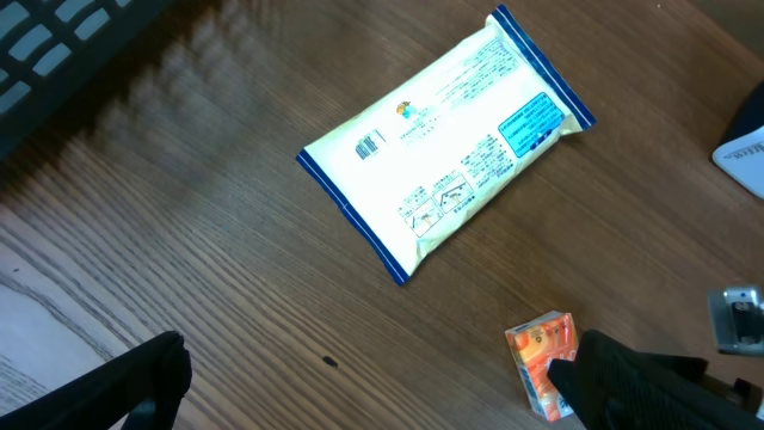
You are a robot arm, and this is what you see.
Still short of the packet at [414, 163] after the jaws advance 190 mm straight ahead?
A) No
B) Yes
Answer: B
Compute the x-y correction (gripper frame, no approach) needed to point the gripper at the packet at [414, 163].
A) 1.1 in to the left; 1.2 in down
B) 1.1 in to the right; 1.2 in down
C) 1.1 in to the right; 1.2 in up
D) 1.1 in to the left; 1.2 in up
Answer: B
